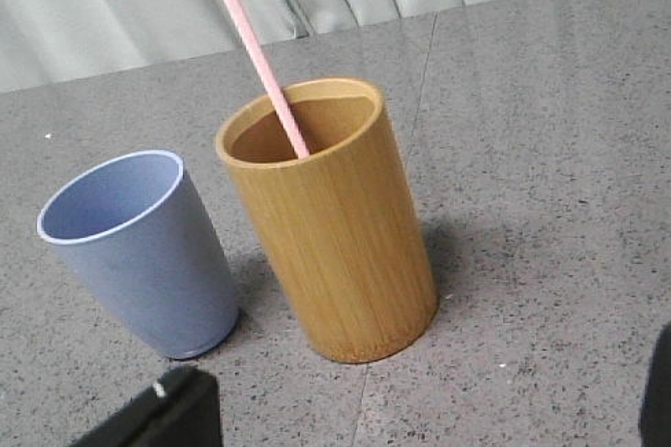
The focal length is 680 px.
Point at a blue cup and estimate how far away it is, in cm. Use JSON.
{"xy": [129, 226], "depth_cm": 33.1}
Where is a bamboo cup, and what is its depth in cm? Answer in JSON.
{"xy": [330, 212], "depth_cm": 30.5}
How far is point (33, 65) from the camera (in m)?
0.834
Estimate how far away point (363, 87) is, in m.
0.333
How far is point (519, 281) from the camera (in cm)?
38.8
